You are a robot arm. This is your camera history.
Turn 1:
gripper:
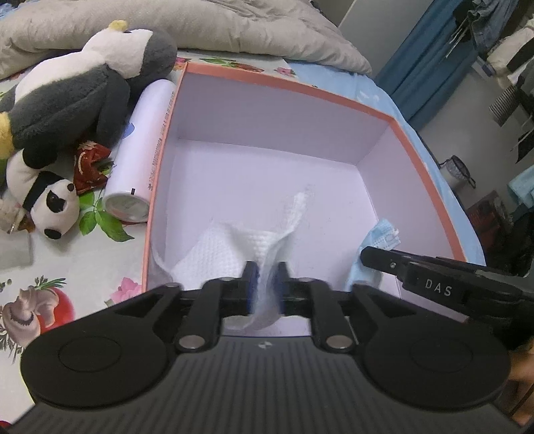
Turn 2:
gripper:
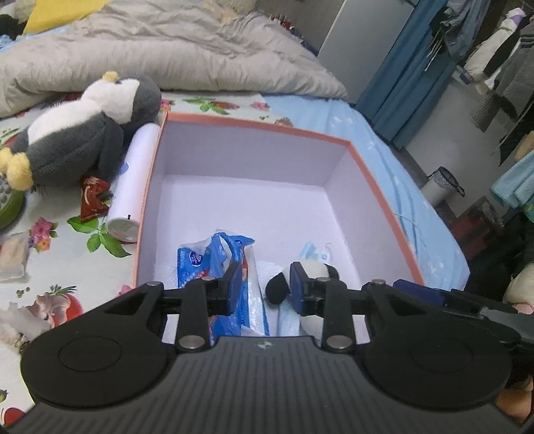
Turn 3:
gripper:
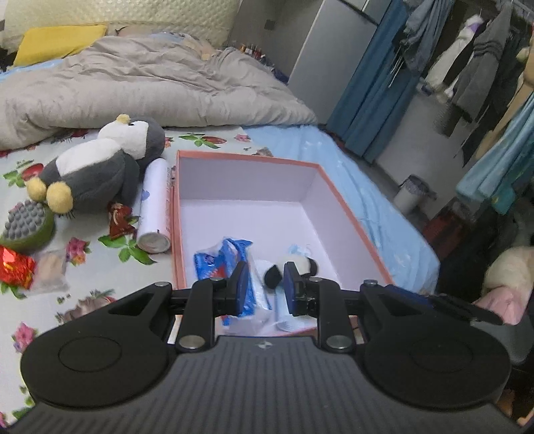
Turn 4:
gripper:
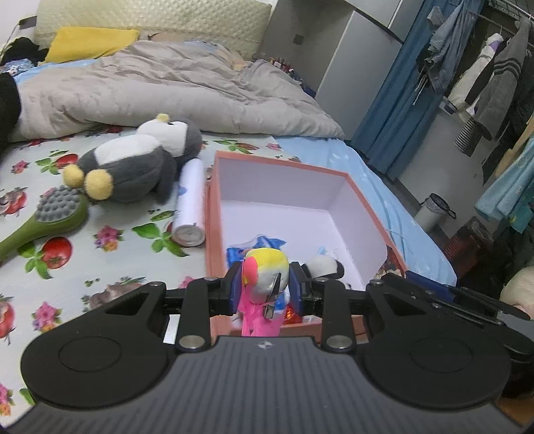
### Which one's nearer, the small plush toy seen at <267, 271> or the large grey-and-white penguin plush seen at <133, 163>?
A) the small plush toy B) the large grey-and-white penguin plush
A

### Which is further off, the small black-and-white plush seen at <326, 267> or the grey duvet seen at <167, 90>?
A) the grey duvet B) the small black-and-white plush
A

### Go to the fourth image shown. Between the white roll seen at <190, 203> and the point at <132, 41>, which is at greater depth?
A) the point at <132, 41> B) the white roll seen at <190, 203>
A

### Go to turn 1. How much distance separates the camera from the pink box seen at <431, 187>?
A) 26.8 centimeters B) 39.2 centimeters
A

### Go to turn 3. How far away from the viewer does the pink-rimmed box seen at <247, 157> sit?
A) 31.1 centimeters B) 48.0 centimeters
B

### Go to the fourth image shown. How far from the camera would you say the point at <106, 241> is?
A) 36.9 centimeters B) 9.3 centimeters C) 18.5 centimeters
A

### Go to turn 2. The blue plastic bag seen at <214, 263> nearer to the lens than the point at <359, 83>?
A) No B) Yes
B

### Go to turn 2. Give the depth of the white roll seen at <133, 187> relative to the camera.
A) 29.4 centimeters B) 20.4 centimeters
A

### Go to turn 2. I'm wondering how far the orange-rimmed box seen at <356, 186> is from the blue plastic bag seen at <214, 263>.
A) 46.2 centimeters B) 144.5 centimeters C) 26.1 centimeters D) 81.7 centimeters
C

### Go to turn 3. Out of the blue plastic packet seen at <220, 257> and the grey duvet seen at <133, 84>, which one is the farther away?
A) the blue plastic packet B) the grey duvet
B

